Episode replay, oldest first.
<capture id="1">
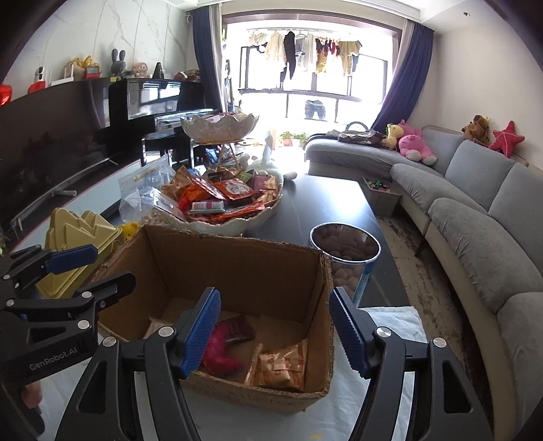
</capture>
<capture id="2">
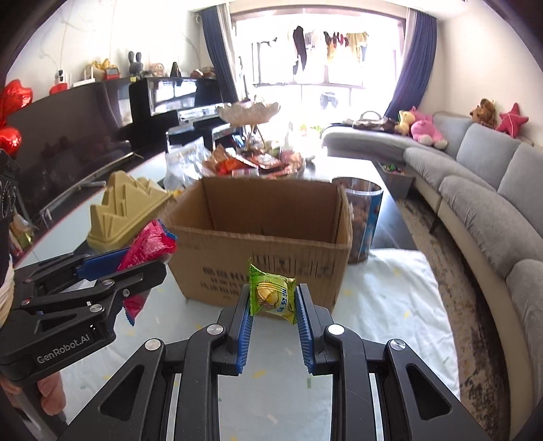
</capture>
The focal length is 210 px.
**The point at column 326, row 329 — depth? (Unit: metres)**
about 0.073 meters

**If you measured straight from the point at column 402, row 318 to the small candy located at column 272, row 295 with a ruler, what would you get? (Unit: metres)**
about 0.273 meters

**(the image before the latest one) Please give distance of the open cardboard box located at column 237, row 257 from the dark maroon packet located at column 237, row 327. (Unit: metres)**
about 0.115 meters

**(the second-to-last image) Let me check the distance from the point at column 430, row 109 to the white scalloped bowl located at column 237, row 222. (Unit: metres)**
about 2.883 meters

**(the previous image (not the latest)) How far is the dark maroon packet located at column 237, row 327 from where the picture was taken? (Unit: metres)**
about 0.275 meters

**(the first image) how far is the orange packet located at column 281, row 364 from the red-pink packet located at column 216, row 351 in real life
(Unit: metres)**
about 0.084 meters

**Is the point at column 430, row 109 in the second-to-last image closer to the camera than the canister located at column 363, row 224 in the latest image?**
no

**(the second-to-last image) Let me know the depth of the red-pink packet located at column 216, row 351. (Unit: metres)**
about 0.224 meters

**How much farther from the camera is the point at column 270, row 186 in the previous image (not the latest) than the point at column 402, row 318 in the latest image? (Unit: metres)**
0.221 meters

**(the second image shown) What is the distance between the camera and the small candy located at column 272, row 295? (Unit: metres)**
about 0.102 meters

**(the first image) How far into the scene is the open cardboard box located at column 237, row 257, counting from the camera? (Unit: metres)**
about 0.234 meters

